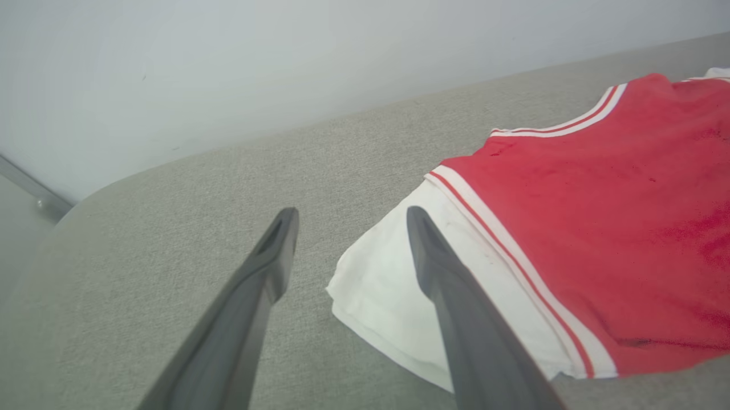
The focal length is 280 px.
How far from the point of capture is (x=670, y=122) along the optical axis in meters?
0.216

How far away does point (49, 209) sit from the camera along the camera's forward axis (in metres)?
0.533

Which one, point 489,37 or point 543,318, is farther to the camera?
point 489,37

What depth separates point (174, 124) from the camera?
1.584ft

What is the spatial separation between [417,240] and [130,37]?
0.508 metres

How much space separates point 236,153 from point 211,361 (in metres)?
0.306

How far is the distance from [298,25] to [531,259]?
424 mm

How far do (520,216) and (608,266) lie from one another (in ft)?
0.180

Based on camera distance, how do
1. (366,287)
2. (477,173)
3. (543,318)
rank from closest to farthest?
(543,318), (366,287), (477,173)

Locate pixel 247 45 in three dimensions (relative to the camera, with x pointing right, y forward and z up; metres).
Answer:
(-0.172, 0.413, 0.228)

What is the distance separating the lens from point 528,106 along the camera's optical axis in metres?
0.282

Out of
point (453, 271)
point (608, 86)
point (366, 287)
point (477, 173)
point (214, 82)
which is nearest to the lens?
point (453, 271)

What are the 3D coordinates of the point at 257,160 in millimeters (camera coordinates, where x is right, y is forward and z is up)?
(-115, 305, 40)

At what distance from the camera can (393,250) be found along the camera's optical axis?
194 millimetres

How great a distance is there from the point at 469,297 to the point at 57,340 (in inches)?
12.10

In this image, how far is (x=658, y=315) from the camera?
13.3cm

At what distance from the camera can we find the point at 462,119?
287 millimetres

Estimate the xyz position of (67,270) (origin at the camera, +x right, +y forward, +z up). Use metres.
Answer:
(-0.276, 0.248, -0.069)

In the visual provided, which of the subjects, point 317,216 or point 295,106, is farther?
point 295,106

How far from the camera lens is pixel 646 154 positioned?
0.657 feet

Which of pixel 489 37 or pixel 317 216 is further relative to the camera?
pixel 489 37

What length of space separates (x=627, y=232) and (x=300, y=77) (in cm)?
45.6

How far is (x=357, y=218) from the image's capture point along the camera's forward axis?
221 mm
